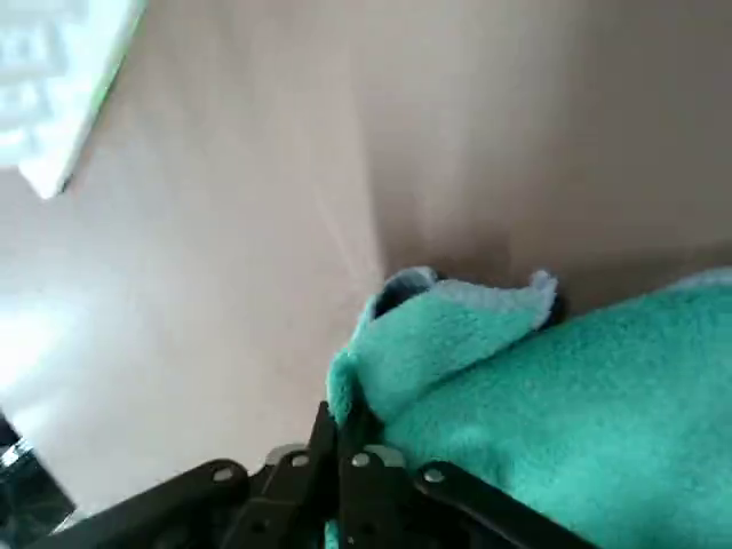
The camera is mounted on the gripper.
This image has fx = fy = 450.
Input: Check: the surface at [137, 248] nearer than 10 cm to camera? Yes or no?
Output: No.
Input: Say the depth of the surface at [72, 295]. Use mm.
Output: Approximately 277 mm.
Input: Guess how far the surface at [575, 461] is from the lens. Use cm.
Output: Approximately 10.6 cm.
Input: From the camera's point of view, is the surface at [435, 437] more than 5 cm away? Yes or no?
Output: Yes.
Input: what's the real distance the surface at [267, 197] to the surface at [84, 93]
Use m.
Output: Approximately 0.086 m.
